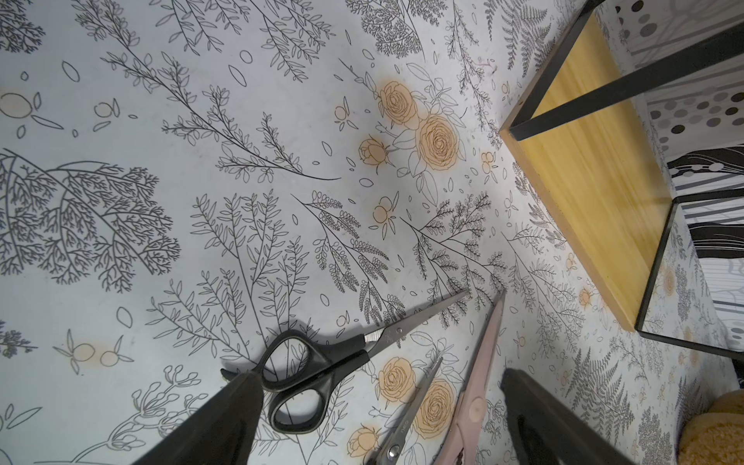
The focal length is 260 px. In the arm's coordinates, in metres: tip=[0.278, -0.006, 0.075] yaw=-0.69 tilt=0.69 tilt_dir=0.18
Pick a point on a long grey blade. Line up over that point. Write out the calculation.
Long grey blade: at (391, 334)
Going straight down, the gripper lands at: (323, 330)
Error right in the image ≈ 0.043 m
Error up in the image ≈ -0.008 m
Image right, in the arm's axes = (cos(yaw), sin(yaw)) = (cos(-0.69), sin(-0.69)) = (0.771, -0.637)
Image up, in the arm's axes = (-sin(yaw), cos(yaw)) = (0.637, 0.771)
Move = error right × image right + error up × image up = 0.043 × (0.771, -0.637) + (-0.008) × (0.637, 0.771) = (0.028, -0.034) m
New position = tip + move = (0.278, -0.006) + (0.028, -0.034) = (0.306, -0.040) m
Length of the move = √(0.028² + (-0.034)²) = 0.044 m
Lined up to begin with (within 0.02 m)? 0.044 ≥ 0.02, so no
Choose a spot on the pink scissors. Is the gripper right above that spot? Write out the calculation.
Pink scissors: at (458, 451)
Going straight down, the gripper lands at: (323, 330)
Error right in the image ≈ 0.103 m
Error up in the image ≈ -0.099 m
Image right, in the arm's axes = (cos(yaw), sin(yaw)) = (cos(-0.69), sin(-0.69)) = (0.771, -0.637)
Image up, in the arm's axes = (-sin(yaw), cos(yaw)) = (0.637, 0.771)
Move = error right × image right + error up × image up = 0.103 × (0.771, -0.637) + (-0.099) × (0.637, 0.771) = (0.016, -0.142) m
New position = tip + move = (0.278, -0.006) + (0.016, -0.142) = (0.294, -0.148) m
Length of the move = √(0.016² + (-0.142)²) = 0.143 m
Lined up (within 0.02 m)? 0.143 ≥ 0.02, so no
